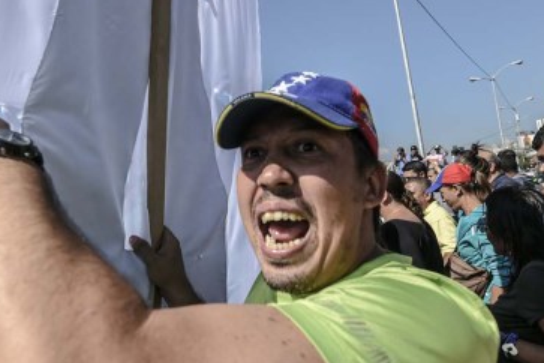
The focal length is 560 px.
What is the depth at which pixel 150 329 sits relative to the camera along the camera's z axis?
791mm

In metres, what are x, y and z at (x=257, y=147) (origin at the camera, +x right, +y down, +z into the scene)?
(-0.04, -0.10, 1.58)

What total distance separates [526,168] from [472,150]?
39.5 m

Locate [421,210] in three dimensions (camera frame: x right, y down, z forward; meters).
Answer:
(1.82, 0.35, 6.89)

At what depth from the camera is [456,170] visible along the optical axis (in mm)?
5715

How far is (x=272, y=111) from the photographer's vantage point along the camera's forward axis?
60.6 inches

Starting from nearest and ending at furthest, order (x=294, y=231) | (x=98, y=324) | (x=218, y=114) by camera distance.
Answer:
1. (x=98, y=324)
2. (x=294, y=231)
3. (x=218, y=114)

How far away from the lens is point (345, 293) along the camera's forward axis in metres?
1.11

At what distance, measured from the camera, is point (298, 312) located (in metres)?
0.97

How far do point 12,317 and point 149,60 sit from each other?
901 mm

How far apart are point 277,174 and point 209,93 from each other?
0.61 metres

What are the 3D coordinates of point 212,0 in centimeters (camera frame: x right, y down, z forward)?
(-22, -67, 203)

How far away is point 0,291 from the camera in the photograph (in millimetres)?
742

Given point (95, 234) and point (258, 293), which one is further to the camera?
point (258, 293)

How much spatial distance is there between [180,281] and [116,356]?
29.8 inches

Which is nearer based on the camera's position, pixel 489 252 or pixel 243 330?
pixel 243 330

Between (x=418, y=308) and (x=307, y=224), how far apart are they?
43cm

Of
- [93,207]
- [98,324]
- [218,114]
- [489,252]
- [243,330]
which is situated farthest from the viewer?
[489,252]

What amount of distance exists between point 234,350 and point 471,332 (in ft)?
1.75

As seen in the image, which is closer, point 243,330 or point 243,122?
point 243,330

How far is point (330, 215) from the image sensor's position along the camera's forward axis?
1.44 metres

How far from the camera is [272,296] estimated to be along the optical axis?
5.18ft

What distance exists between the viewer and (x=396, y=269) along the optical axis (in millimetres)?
1337
